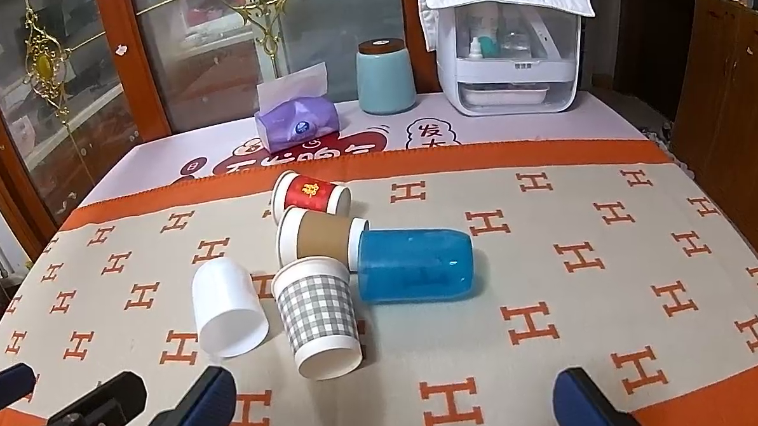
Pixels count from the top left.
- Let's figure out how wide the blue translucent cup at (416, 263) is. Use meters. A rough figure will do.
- Looks like 0.06 m.
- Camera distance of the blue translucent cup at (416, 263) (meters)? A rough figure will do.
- It's 0.34 m away.
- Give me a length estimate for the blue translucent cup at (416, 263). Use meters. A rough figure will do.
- Best guess, 0.10 m.
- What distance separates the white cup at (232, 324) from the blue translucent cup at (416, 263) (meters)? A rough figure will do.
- They're about 0.17 m apart.
